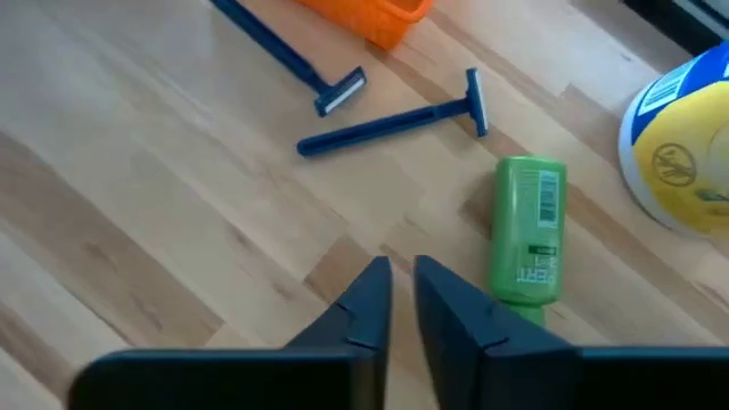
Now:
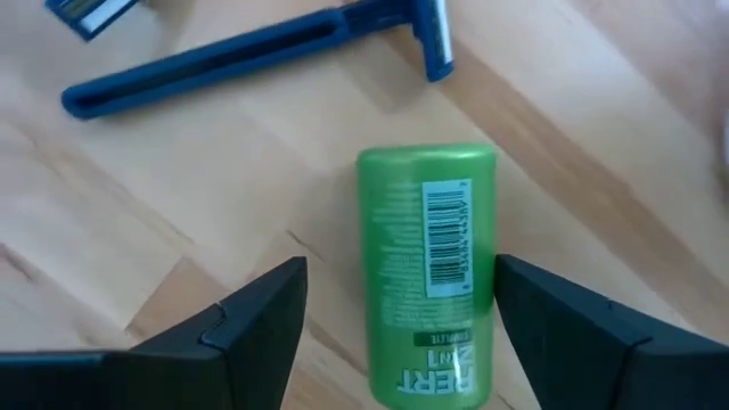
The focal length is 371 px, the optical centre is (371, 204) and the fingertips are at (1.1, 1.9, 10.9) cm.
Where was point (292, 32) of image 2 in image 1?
[414, 115]
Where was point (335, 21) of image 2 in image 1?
[434, 110]
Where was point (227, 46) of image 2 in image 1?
[381, 121]
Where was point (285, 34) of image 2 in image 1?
[410, 115]
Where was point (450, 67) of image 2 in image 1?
[486, 132]
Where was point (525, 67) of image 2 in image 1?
[521, 134]
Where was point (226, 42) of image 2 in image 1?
[379, 120]
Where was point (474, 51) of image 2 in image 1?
[496, 126]
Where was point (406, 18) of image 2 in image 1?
[466, 110]
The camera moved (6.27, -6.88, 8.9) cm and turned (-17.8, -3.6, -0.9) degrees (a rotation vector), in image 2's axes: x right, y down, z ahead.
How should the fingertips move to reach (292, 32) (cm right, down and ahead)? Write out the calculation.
Match in image 1: (414, 115)
Lens distortion: small
With the camera's turn undone = (414, 115) rotated by (17.8, 3.6, 0.9) degrees = (448, -22)
Shift in x = 448 − 292 = 156 px
Pixels from centre = 448 − 371 = 77 px
Depth = (focal length × move right − pixels from centre × move ahead) ÷ shift = (371 × 6.27 − 77 × 8.9) ÷ 156 = (2326.17 − 685.3) ÷ 156 = 1640.87 ÷ 156 = 10.5 cm
Right of the camera = (x − centre x) × depth ÷ focal length = (292 − 371) × 10.5 ÷ 371 = -2.2 cm
Down from the camera = (y − centre y) × depth ÷ focal length = (32 − 204) × 10.5 ÷ 371 = -4.9 cm
From the fingertips = (right, down, depth) − fingertips = (-2.2, -4.9, 10.5) − (1.1, 1.9, 10.9) = (-3.3, -6.8, -0.4) cm
If I closed now, would that point be between the fingertips? no
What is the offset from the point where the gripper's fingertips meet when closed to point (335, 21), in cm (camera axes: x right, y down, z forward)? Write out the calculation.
Match in image 1: (434, 110)
Lens distortion: small
With the camera's turn undone = (434, 110) rotated by (17.8, 3.6, 0.9) degrees = (472, -29)
Shift in x = 472 − 335 = 137 px
Pixels from centre = 472 − 371 = 101 px
Depth = (focal length × move right − pixels from centre × move ahead) ÷ shift = (371 × 6.27 − 101 × 8.9) ÷ 137 = (2326.17 − 898.9) ÷ 137 = 1427.27 ÷ 137 = 10.4 cm
Right of the camera = (x − centre x) × depth ÷ focal length = (335 − 371) × 10.4 ÷ 371 = -1.0 cm
Down from the camera = (y − centre y) × depth ÷ focal length = (21 − 204) × 10.4 ÷ 371 = -5.1 cm
From the fingertips = (right, down, depth) − fingertips = (-1.0, -5.1, 10.4) − (1.1, 1.9, 10.9) = (-2.1, -7.0, -0.5) cm
If I closed now, would that point be between the fingertips? no
